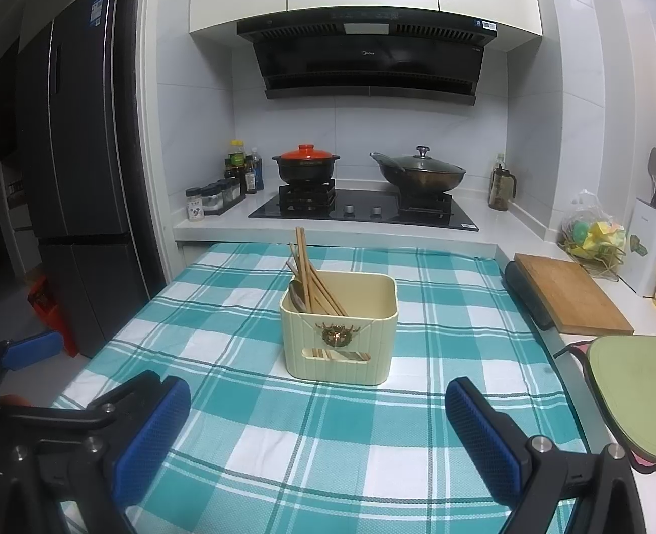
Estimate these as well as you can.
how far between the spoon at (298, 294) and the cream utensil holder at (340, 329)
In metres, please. 0.102 m.
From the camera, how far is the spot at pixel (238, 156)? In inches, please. 49.4 in.
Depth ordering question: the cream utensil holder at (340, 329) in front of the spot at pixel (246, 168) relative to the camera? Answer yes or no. Yes.
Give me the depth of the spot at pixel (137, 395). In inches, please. 4.8 in.
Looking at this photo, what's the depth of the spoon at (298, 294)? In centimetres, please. 46.6 cm.
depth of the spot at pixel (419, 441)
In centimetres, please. 34.4 cm.
